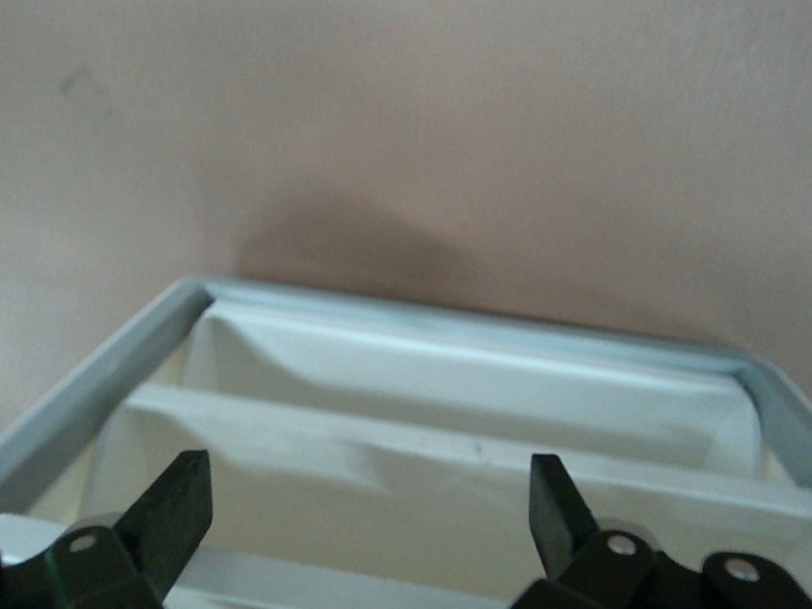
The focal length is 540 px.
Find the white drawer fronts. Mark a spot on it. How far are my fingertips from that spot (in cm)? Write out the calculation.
Where the fingertips would meet: at (370, 484), depth ≈ 16.4 cm
White drawer fronts: at (444, 399), depth ≈ 26.1 cm
Ahead = object depth - fingertip depth = 26.1 - 16.4 = 9.7 cm
Right of the fingertips ≈ 2.9 cm
Down from the fingertips ≈ -0.4 cm
Distance = √(ahead² + right² + down²) = √(9.7² + 2.9² + (-0.4)²) = 10.1 cm
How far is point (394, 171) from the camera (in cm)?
24.4
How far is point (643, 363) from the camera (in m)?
0.248
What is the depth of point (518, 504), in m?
0.192
